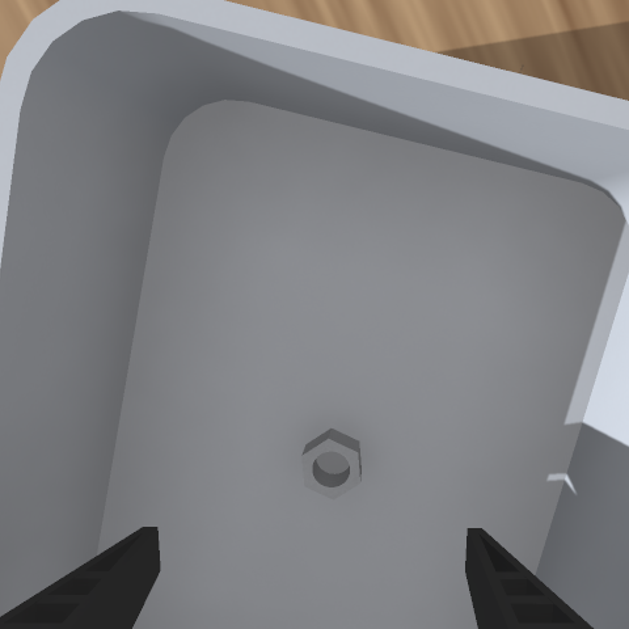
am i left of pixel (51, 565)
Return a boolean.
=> False
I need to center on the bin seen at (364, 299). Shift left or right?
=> Hmm, right.
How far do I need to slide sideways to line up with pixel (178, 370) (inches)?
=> It comes to 1.7 inches left.
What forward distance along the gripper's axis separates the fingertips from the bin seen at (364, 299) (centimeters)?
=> 3.6 centimeters more.
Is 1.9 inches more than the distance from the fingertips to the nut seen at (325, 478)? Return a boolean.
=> True
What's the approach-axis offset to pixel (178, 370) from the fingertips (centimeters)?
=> About 3.7 centimeters.
